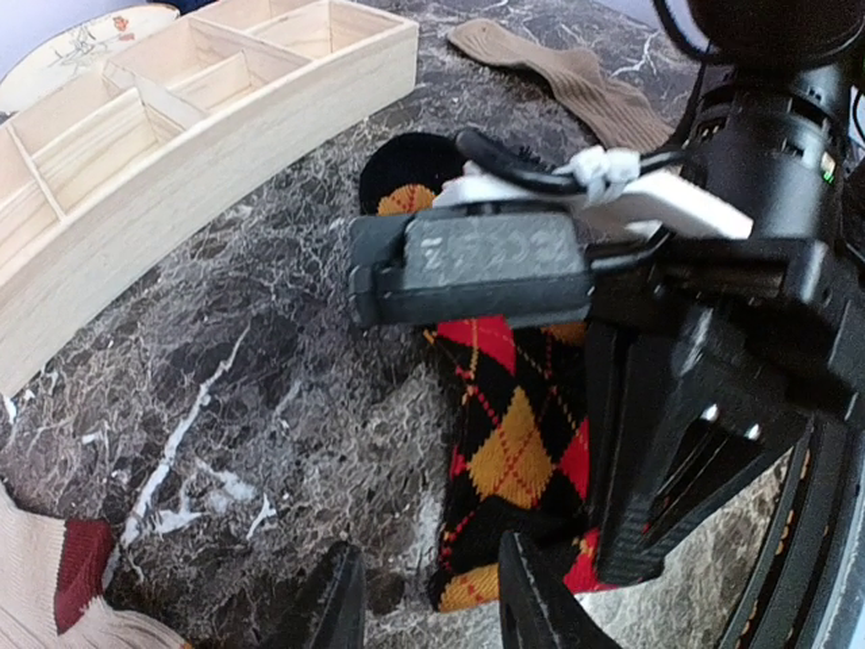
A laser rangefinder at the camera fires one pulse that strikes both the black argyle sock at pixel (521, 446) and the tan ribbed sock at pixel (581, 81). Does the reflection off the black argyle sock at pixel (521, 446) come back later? no
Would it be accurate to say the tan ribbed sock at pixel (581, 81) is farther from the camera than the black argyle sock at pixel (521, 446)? yes
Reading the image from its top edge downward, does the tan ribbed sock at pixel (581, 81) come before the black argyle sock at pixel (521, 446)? yes
